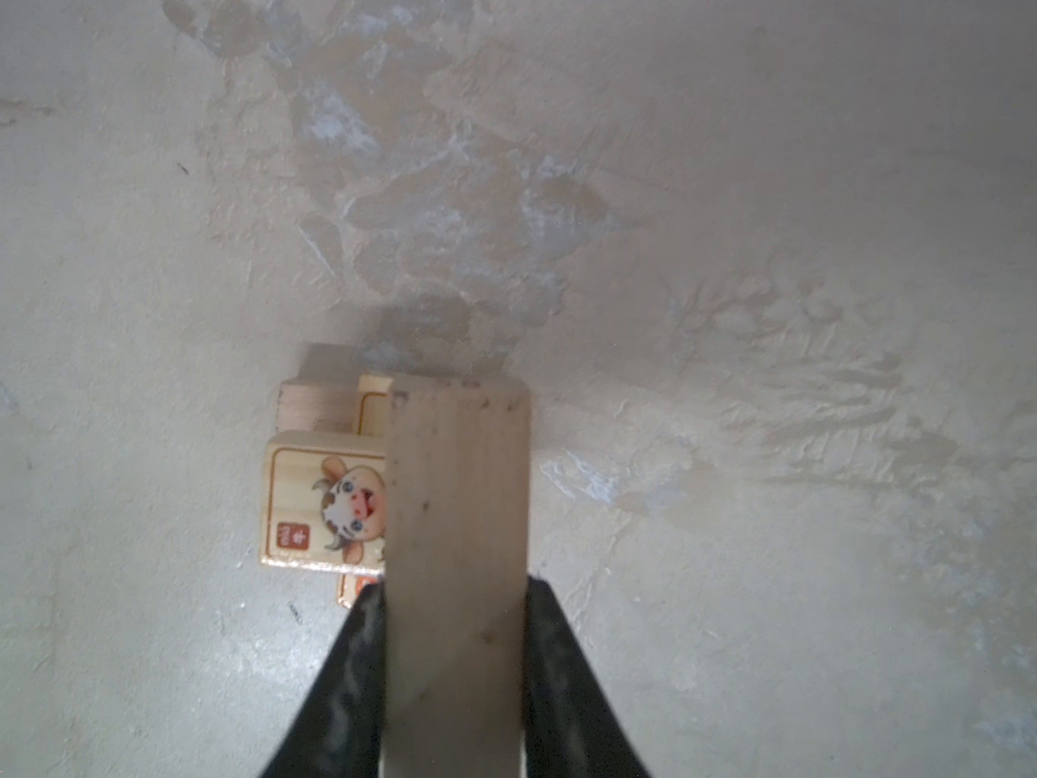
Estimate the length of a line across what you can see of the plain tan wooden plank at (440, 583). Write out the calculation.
Physical size ≈ 2.3 cm
Endpoints: (385, 583), (526, 585)
Size in the image = √((526 - 385)² + (585 - 583)²) = 141 px
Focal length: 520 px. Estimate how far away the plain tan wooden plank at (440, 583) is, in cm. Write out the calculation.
Depth = focal length × physical size / size in the image = 520 × 2.3 / 141 = 8.5 cm
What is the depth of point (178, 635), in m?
0.171
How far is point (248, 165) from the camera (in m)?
0.167
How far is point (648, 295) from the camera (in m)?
0.163
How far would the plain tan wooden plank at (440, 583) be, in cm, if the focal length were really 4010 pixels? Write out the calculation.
Depth = focal length × physical size / size in the image = 4010 × 2.3 / 141 = 65.4 cm
